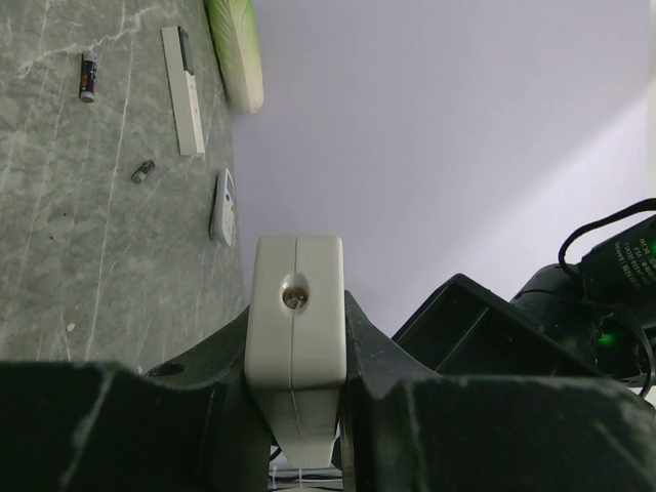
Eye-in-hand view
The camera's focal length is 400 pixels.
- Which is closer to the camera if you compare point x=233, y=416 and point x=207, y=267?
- Point x=233, y=416.
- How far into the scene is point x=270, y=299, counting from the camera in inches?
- Around 3.4 inches.
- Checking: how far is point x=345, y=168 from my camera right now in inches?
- Around 32.5 inches.
